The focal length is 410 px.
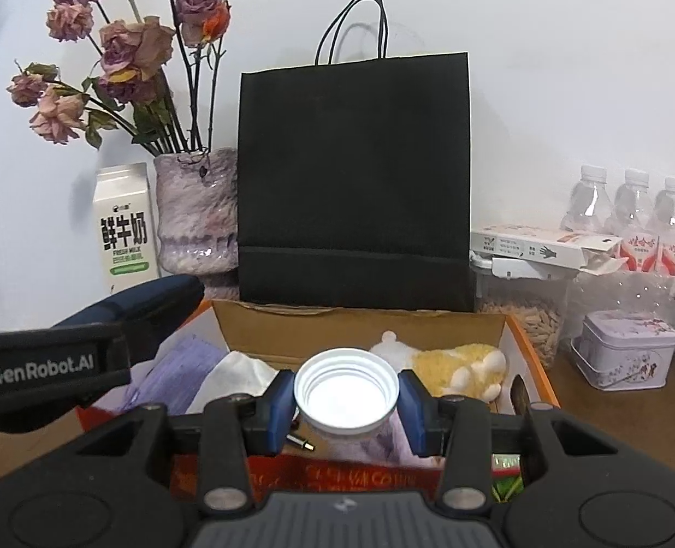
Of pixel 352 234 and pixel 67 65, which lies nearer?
pixel 352 234

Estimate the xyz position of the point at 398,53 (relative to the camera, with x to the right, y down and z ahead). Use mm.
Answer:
(75, -277, 451)

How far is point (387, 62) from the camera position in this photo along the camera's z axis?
0.36m

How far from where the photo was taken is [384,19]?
15.92 inches

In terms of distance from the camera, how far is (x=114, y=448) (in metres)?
0.07

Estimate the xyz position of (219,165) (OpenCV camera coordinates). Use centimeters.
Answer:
(-13.6, -12.5, 44.2)

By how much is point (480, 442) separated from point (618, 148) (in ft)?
1.62

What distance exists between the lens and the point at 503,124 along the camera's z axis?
43.8 cm

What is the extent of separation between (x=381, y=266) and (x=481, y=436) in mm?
335

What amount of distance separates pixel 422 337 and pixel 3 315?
1.15m

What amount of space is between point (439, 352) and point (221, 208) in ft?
0.95

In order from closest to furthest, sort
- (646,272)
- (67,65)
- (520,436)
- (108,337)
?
(520,436)
(108,337)
(646,272)
(67,65)

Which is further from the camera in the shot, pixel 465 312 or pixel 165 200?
pixel 165 200

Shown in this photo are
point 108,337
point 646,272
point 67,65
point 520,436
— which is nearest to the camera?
point 520,436

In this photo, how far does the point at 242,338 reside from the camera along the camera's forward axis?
0.45m

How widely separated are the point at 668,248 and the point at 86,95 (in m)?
0.72

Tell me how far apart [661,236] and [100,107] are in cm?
73.3

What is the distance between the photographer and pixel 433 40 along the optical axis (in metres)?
0.43

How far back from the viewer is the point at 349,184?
0.40m

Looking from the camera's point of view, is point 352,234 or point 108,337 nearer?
point 108,337

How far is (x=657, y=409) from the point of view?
0.29 m

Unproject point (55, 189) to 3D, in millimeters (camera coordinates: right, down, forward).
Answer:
(-577, -177, 673)

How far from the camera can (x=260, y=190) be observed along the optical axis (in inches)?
16.96
